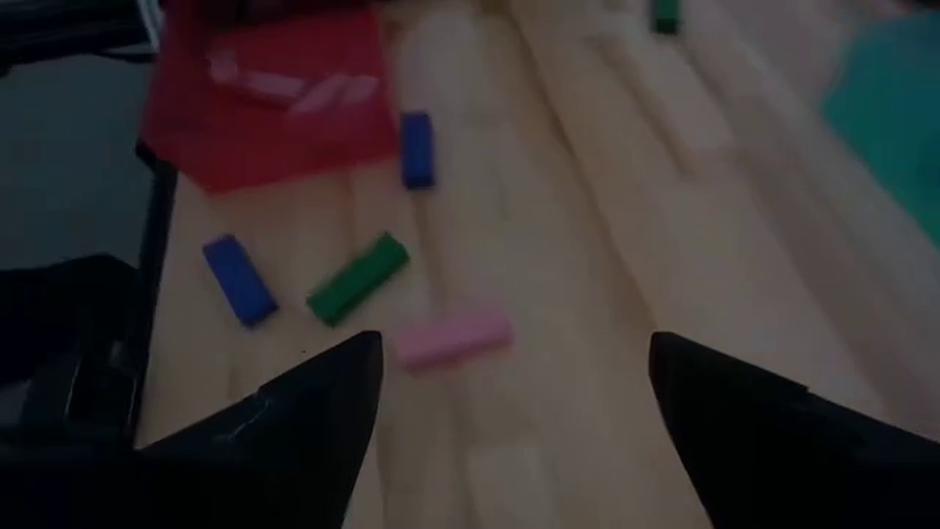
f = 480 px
Would the green block seen at (x=356, y=276) come within reach after the fingertips travel 160mm straight toward it? Return a boolean.
=> false
Should a helper move the blue block seen at (x=238, y=276) left or right, as seen here, to put it in line with the gripper?
=> right
Toward which side of the frame must the pink block seen at (x=453, y=337) be moved to get to the blue block seen at (x=238, y=276)? Say left or right.
=> left
